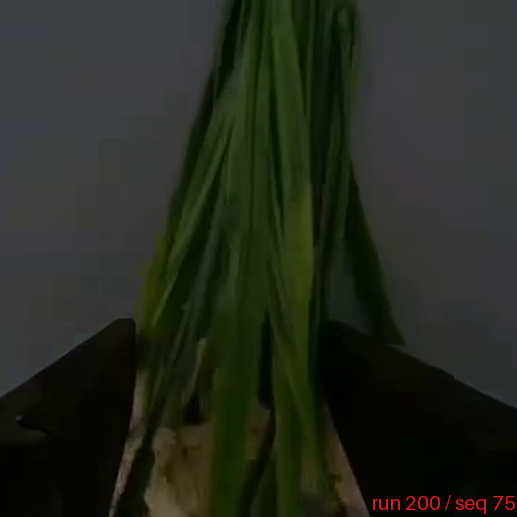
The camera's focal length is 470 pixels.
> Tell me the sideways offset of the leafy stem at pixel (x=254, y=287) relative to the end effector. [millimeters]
3 millimetres to the right
